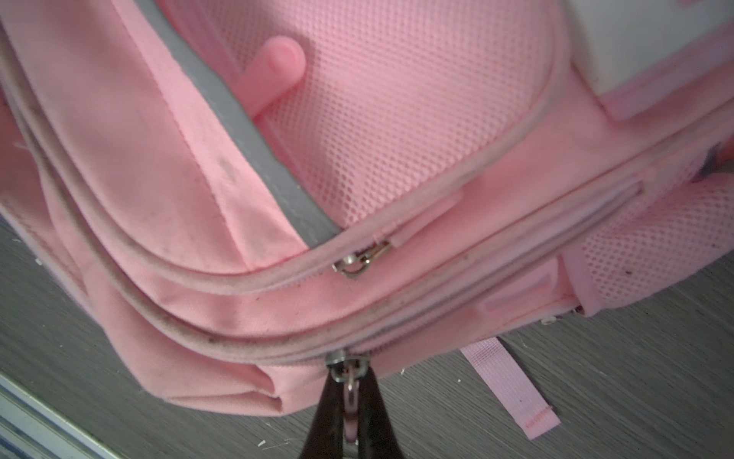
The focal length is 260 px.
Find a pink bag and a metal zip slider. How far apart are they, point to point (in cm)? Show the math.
Pink bag: pixel (241, 150), depth ≈ 6.6 cm
Metal zip slider: pixel (353, 265), depth ≈ 7.0 cm
Difference across the image ≈ 4.0 cm
Depth difference = 7.0 − 6.6 = 0.4 cm
Straight-line distance = √(difference across the image² + depth difference²) = √(4.0² + 0.4²) = 4.0 cm
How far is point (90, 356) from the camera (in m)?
0.227
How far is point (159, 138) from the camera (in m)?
0.077
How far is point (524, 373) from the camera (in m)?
0.187
